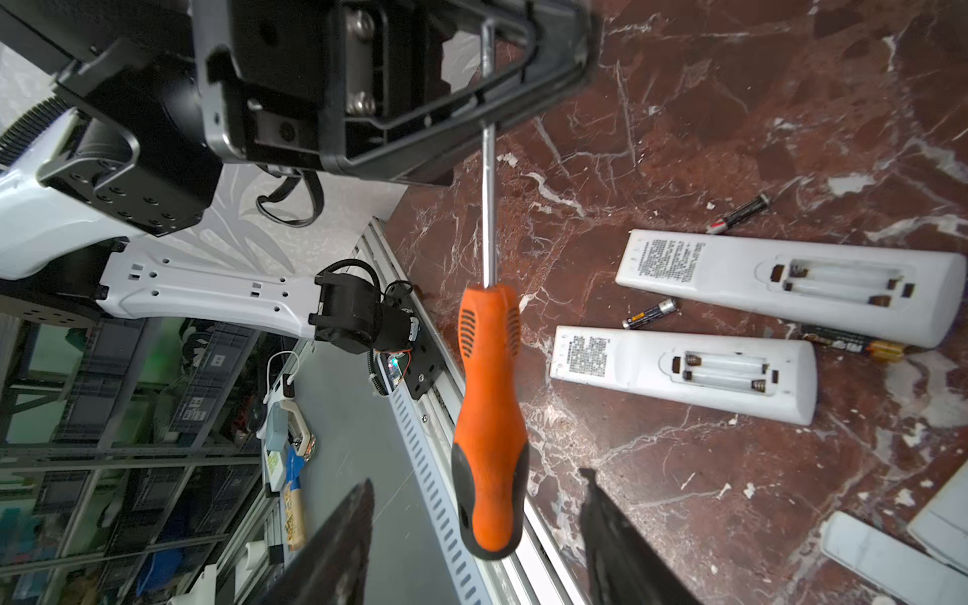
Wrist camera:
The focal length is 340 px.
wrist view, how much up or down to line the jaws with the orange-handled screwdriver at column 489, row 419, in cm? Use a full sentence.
In the tool frame, the up-or-down offset from the tool line to the orange-handled screwdriver at column 489, row 419 is 0.2cm up.

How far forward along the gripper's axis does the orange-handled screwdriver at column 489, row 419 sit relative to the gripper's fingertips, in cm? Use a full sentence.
Along the tool axis, the orange-handled screwdriver at column 489, row 419 sits beyond the tool tip by 2.7cm.

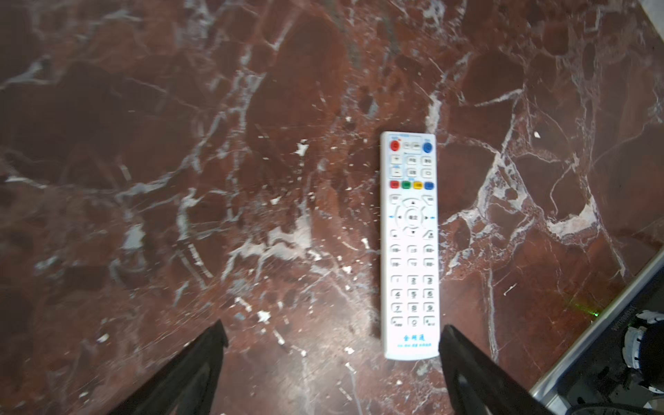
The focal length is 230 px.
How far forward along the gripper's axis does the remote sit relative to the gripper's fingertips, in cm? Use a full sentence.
Along the tool axis, the remote sits beyond the tool tip by 10.5cm.

